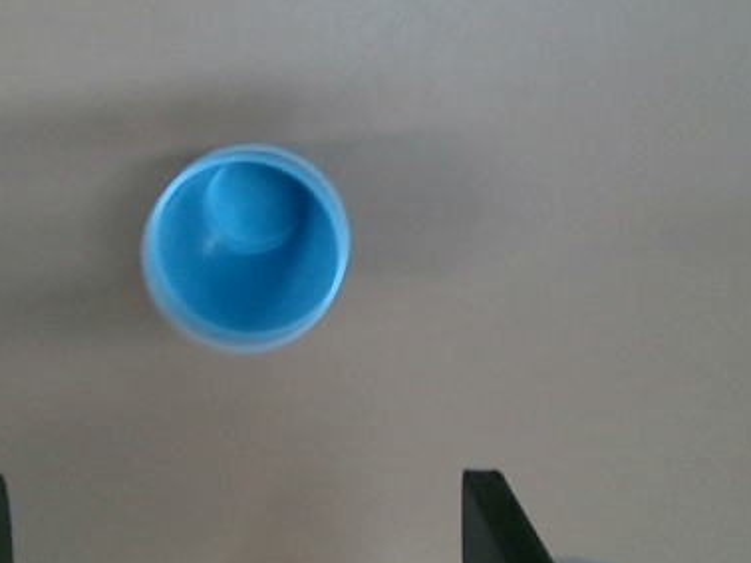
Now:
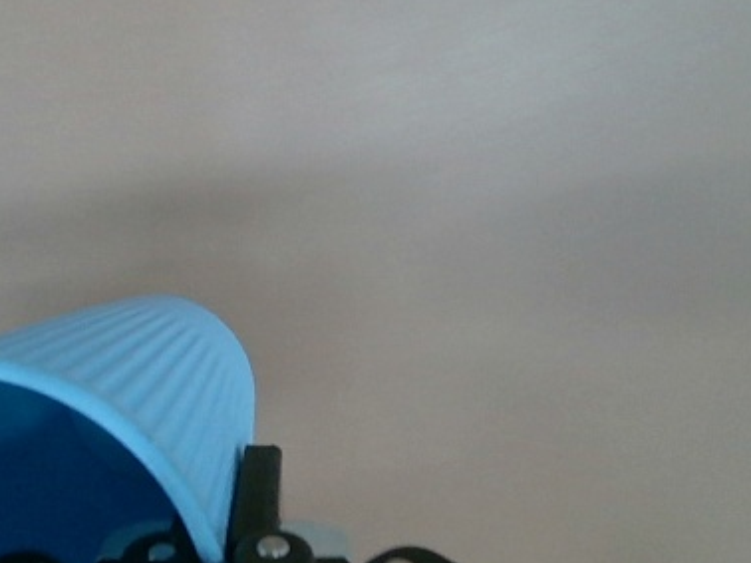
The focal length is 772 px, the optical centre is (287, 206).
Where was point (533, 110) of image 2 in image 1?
[209, 69]
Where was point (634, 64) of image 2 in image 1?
[307, 31]
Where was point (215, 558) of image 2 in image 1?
on the gripper
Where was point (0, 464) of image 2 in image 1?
moved
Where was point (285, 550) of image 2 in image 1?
on the gripper
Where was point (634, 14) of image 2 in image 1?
out of view
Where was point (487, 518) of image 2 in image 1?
[161, 446]
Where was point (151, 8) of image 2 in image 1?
out of view
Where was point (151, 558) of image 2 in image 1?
on the gripper
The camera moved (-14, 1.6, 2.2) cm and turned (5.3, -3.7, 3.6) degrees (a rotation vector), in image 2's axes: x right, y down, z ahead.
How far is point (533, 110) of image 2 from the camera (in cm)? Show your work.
Match in image 1: (209, 69)
Lens distortion: small
Corrected for the turn = (209, 69) rotated by (-5.3, 3.7, -3.6) degrees = (254, 146)
Shift in x = 254 - 533 = -279 px
Pixels from centre = 254 - 287 = -33 px
Depth = (focal length × move right - pixels from centre × move ahead) / shift = (772 × (-14) - (-33) × 2.2) / (-279) = (-10808 - (-72.6)) / (-279) = -10735.4 / (-279) = 38.5 cm
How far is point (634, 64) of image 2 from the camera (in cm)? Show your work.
Match in image 1: (307, 31)
Lens distortion: small
Corrected for the turn = (307, 31) rotated by (-5.3, 3.7, -3.6) degrees = (348, 102)
Shift in x = 348 - 634 = -286 px
Pixels from centre = 348 - 287 = 61 px
Depth = (focal length × move right - pixels from centre × move ahead) / shift = (772 × (-14) - 61 × 2.2) / (-286) = (-10808 - 134.2) / (-286) = -10942.2 / (-286) = 38.3 cm
